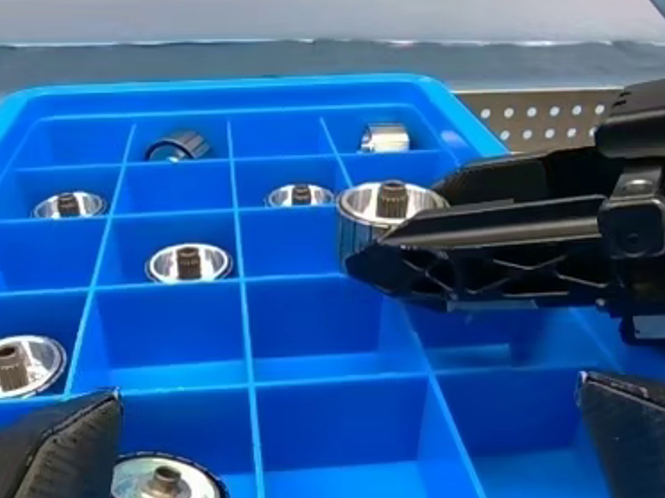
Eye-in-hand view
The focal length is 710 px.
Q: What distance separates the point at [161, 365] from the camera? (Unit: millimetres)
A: 241mm
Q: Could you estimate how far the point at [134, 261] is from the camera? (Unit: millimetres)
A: 268mm
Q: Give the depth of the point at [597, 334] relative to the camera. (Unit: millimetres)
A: 201mm
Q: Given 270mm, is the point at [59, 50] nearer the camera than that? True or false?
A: false
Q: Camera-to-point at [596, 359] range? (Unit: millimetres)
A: 198mm
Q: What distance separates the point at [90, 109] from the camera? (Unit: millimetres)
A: 351mm
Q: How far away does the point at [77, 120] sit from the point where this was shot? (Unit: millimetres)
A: 335mm
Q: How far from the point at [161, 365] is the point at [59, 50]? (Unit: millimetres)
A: 474mm
